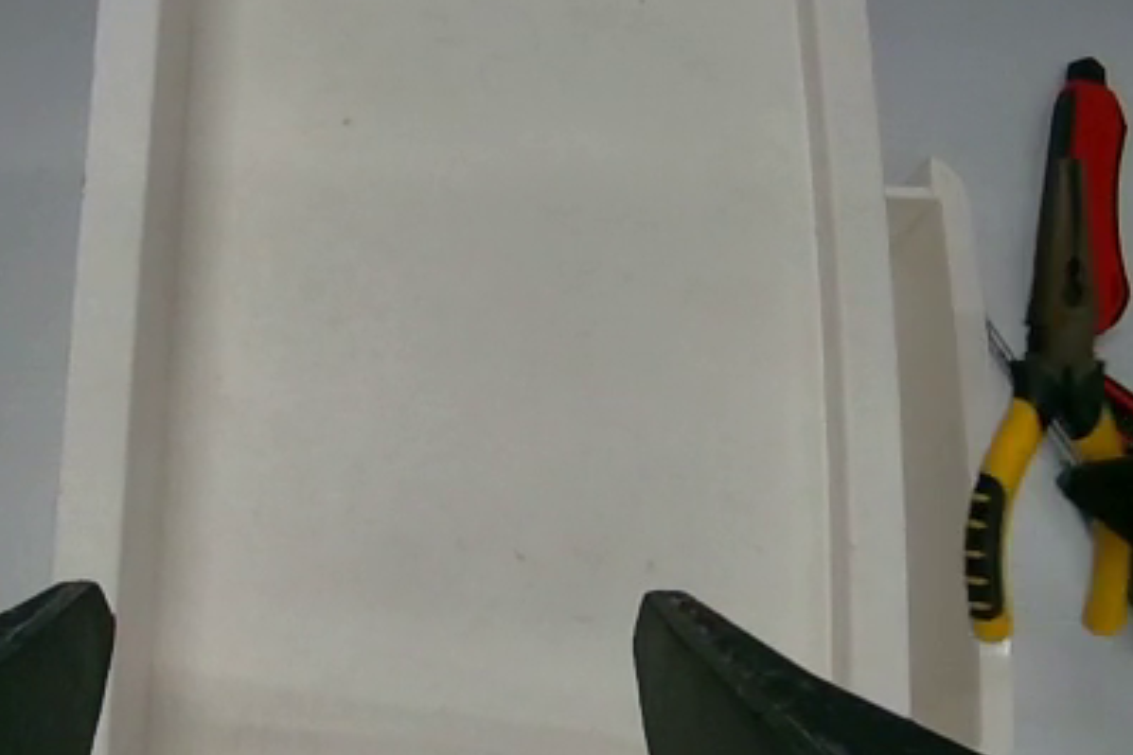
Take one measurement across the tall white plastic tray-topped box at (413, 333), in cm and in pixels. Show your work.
True size: about 19.5 cm
Opposite edges: (75, 333), (893, 333)
Apparent size = 893 - 75 = 818 px
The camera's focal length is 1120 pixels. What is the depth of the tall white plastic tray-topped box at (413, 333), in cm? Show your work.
Distance = focal length * true size / apparent size = 1120 * 19.5 / 818 = 26.7 cm
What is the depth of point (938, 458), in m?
0.48
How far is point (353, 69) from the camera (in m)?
0.29
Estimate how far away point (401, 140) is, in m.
0.29
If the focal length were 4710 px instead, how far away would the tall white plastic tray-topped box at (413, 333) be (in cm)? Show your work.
Distance = focal length * true size / apparent size = 4710 * 19.5 / 818 = 112.3 cm
